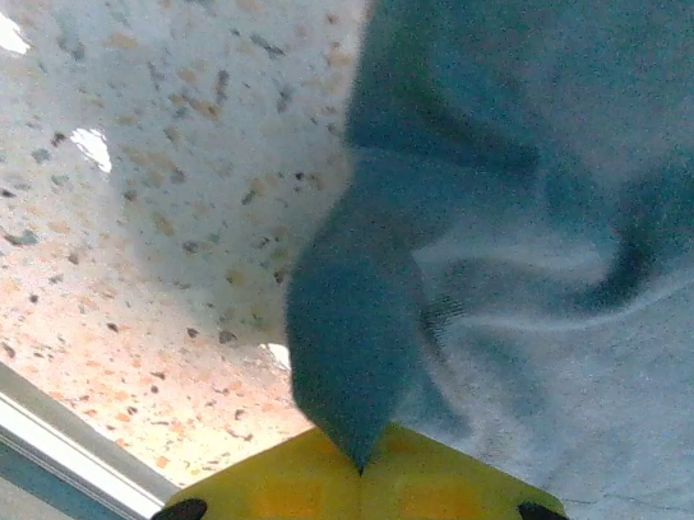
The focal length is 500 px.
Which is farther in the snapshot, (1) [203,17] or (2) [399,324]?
(2) [399,324]

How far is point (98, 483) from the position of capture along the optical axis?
0.134 metres

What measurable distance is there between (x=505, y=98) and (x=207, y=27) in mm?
48

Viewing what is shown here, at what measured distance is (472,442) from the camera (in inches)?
4.73

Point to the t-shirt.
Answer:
(559,216)

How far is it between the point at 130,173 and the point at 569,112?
0.074 metres

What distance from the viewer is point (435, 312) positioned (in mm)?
99

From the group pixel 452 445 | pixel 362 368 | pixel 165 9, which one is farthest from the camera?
pixel 452 445

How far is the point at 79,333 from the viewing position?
0.093m

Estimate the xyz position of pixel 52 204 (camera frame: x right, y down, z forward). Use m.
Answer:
(-0.048, -0.009, 0.081)

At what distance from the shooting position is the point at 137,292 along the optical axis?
0.298 ft

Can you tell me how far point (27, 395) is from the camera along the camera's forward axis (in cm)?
11.6

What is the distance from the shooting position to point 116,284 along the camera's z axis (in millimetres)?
90

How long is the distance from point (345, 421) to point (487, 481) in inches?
1.11

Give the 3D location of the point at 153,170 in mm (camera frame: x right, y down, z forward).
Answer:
(-31, -15, 81)

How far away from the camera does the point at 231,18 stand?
0.072 m

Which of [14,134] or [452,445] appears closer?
[14,134]

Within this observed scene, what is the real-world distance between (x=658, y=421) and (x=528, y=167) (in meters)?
0.091
